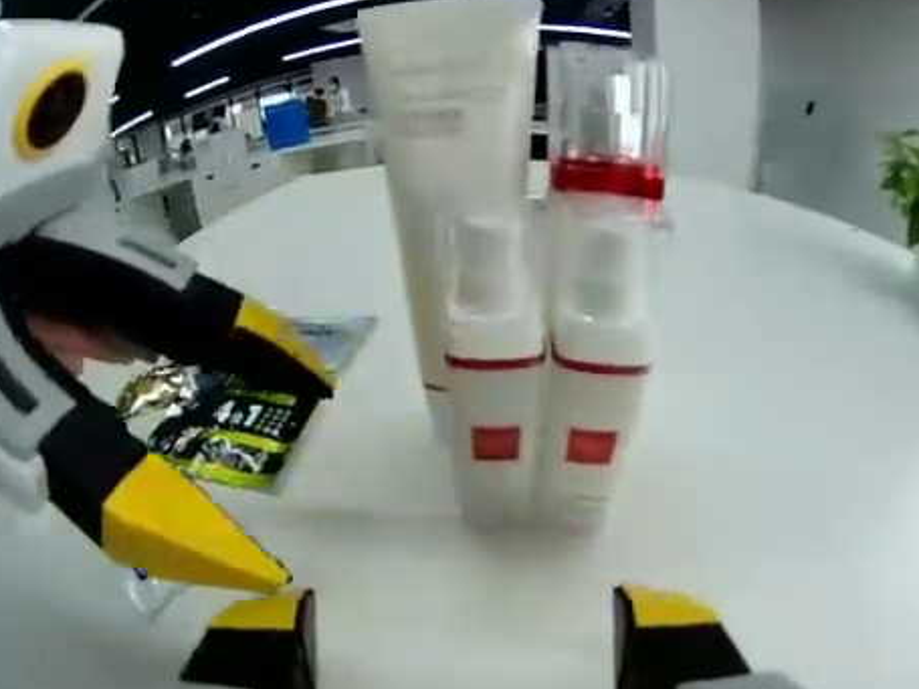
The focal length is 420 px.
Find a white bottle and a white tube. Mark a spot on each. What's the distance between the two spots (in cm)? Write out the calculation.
White bottle: pixel (495, 334), depth: about 10.6 cm
White tube: pixel (451, 61), depth: about 10.1 cm
Gap across the image: about 9.1 cm
Depth gap = 10.6 - 10.1 = 0.5 cm
Straight-line distance = sqrt(gap across the image^2 + depth gap^2) = sqrt(9.1^2 + 0.5^2) = 9.1 cm
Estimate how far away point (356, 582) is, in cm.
14.7
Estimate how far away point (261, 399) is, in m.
0.229
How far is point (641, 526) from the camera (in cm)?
15.9
